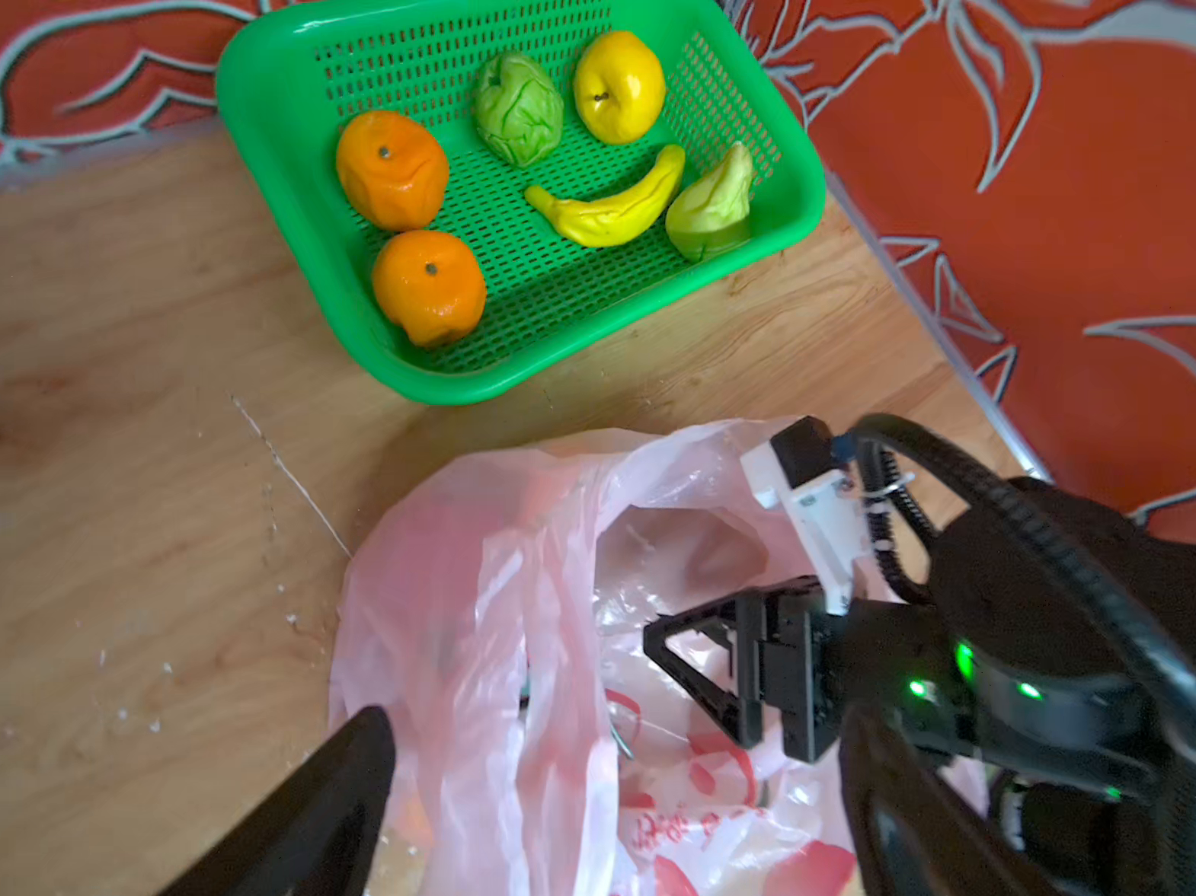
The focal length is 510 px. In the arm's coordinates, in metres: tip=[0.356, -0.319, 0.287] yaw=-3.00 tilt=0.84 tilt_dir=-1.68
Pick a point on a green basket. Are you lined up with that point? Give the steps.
Green basket: pixel (249, 103)
Going straight down, the gripper lands at: (554, 700)
Gap right in the image ≈ -0.169 m
Gap up in the image ≈ 0.289 m
Image right, in the arm's axes = (cos(yaw), sin(yaw)) = (cos(-3.00), sin(-3.00)) = (-0.990, -0.141)
Image up, in the arm's axes = (-sin(yaw), cos(yaw)) = (0.141, -0.990)
Move = gap right × image right + gap up × image up = -0.169 × (-0.990, -0.141) + 0.289 × (0.141, -0.990) = (0.208, -0.262) m
Target = tip + move = (0.356, -0.319) + (0.208, -0.262) = (0.564, -0.581) m
Distance to move = √(0.208² + (-0.262)²) = 0.335 m
Lined up (within 0.02 m)? 0.335 ≥ 0.02, so no
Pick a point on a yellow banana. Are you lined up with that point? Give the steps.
Yellow banana: pixel (613, 210)
Going straight down, the gripper lands at: (554, 700)
Gap right in the image ≈ 0.066 m
Gap up in the image ≈ 0.318 m
Image right, in the arm's axes = (cos(yaw), sin(yaw)) = (cos(-3.00), sin(-3.00)) = (-0.990, -0.141)
Image up, in the arm's axes = (-sin(yaw), cos(yaw)) = (0.141, -0.990)
Move = gap right × image right + gap up × image up = 0.066 × (-0.990, -0.141) + 0.318 × (0.141, -0.990) = (-0.021, -0.324) m
Target = tip + move = (0.356, -0.319) + (-0.021, -0.324) = (0.335, -0.643) m
Distance to move = √((-0.021)² + (-0.324)²) = 0.325 m
Lined up (within 0.02 m)? 0.325 ≥ 0.02, so no
